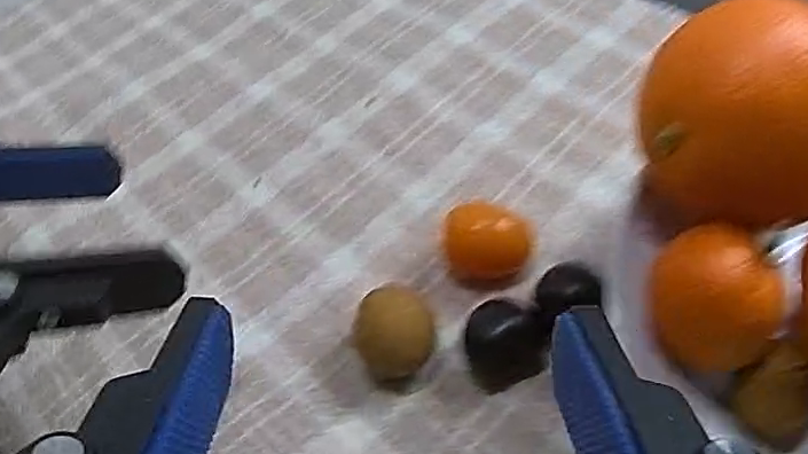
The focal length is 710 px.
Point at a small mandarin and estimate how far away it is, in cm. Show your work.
Position in the image: (487, 241)
Edge pixels: (440, 245), (536, 245)
Apparent size = 536 - 440 = 96 px
Actual size: about 3.0 cm
Distance from the camera = focal length * actual size / apparent size = 710 * 3.0 / 96 = 22.2 cm
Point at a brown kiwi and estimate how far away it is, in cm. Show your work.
Position in the image: (394, 331)
Edge pixels: (372, 290), (416, 372)
Apparent size = sqrt((416 - 372)^2 + (372 - 290)^2) = 93 px
Actual size: about 2.6 cm
Distance from the camera = focal length * actual size / apparent size = 710 * 2.6 / 93 = 19.8 cm
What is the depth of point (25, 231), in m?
0.260
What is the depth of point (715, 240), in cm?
15.8
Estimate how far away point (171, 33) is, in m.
0.352
